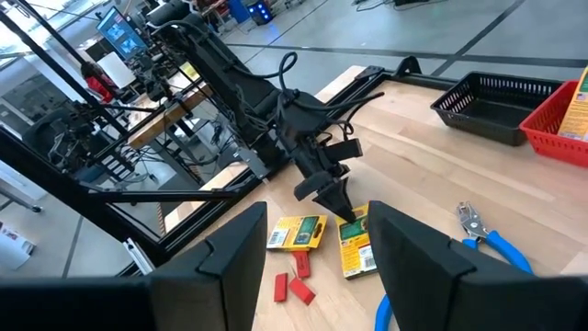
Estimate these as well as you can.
Q: I need to know whether the box seen at x=299, y=230 is less than 8 in from the hand's fingertips.
A: No.
Q: Is the pliers seen at x=470, y=220 less than 8 in from where the fingers end?
A: No.
